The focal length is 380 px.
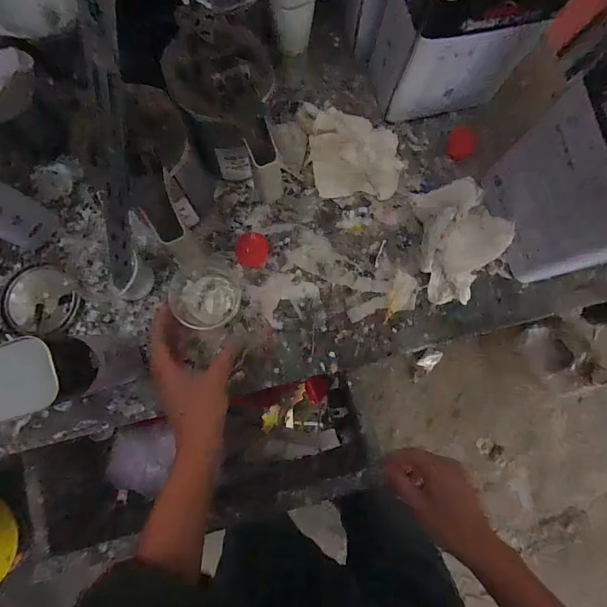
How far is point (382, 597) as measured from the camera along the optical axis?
1.449ft

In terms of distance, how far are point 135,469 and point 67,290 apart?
315mm

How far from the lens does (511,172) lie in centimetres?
46.2

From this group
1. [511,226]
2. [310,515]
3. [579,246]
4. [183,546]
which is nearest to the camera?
[183,546]

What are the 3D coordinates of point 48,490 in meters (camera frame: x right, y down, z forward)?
(-0.363, 0.265, 0.552)

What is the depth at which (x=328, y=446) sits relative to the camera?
663 millimetres

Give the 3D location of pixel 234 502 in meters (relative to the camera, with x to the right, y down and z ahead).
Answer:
(-0.097, 0.279, 0.543)

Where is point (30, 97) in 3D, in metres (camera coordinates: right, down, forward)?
(-0.334, -0.253, 0.463)

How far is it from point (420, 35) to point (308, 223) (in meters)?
0.238

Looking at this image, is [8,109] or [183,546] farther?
[8,109]

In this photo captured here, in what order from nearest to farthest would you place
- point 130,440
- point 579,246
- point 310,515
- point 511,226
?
1. point 579,246
2. point 511,226
3. point 310,515
4. point 130,440

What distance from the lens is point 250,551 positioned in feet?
1.636

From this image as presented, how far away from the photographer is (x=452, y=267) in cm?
45.9

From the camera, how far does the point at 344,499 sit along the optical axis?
0.511 meters

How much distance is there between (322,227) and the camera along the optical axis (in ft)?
1.654

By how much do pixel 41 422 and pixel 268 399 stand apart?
32.8 centimetres

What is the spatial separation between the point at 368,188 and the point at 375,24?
0.202 metres

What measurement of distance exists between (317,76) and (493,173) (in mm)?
284

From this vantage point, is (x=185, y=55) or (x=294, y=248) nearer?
(x=185, y=55)

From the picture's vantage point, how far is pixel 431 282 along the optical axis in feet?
1.601

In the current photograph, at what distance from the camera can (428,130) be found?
52.7cm

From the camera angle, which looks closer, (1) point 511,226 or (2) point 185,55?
(2) point 185,55

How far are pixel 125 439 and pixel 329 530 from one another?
0.349 meters
